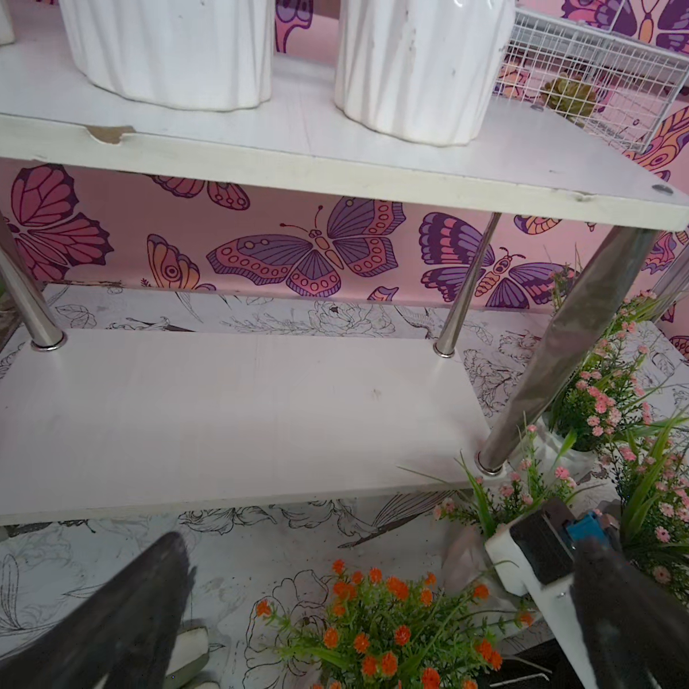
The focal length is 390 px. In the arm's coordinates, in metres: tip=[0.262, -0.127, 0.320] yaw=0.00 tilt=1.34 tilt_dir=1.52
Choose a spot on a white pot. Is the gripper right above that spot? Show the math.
White pot: at (421, 53)
Spot straight below the gripper: below the picture
Offset right in the picture ≈ 0.003 m
Offset up in the picture ≈ 0.183 m
Picture right, in the arm's axes = (cos(yaw), sin(yaw)) = (cos(0.00), sin(0.00)) = (1.000, 0.000)
Picture up, in the arm's axes = (-sin(yaw), cos(yaw)) = (0.000, 1.000)
Move = offset right × picture right + offset up × picture up = 0.003 × (1.000, 0.000) + 0.183 × (0.000, 1.000) = (0.003, 0.183) m
Goal = tip + move = (0.262, -0.127) + (0.003, 0.183) = (0.265, 0.056) m
Length of the move = √(0.003² + 0.183²) = 0.183 m
Lined up (within 0.02 m)? 0.183 ≥ 0.02, so no
